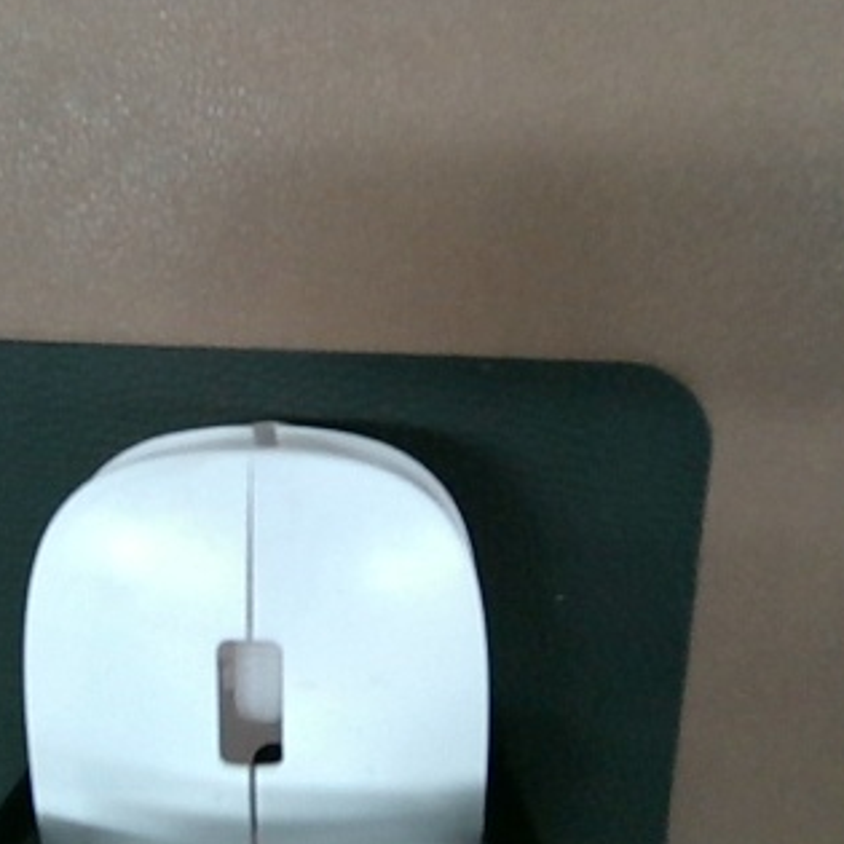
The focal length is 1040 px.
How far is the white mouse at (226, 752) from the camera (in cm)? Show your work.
Physical span ≈ 5.7 cm
Edges: (30, 752), (486, 752)
Apparent span = 486 − 30 = 456 px
Depth = focal length × physical span / apparent span = 1040 × 5.7 / 456 = 13.0 cm
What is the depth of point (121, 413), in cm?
14.6
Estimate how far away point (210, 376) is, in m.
0.144
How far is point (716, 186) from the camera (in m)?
0.130
